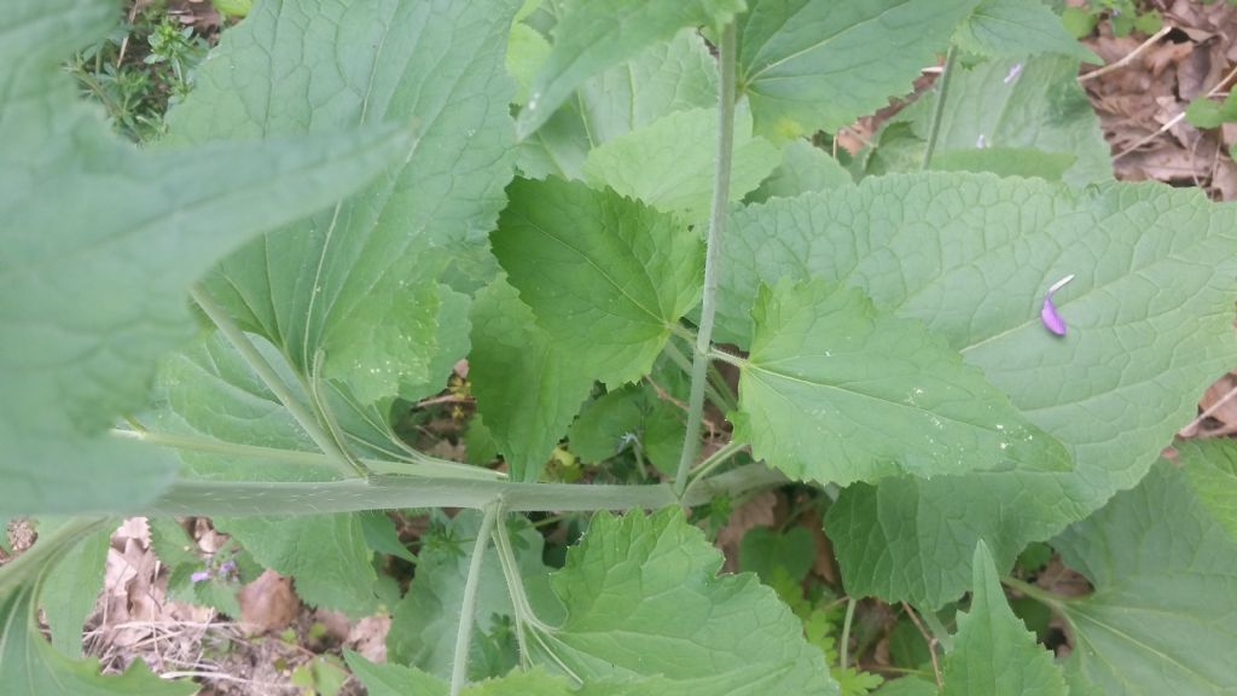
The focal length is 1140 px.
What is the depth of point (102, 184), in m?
0.191
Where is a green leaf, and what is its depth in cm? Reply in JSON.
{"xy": [870, 394], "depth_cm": 32.9}
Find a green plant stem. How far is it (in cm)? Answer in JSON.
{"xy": [443, 494], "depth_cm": 36.3}
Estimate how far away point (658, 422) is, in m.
0.500
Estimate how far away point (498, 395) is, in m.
0.436
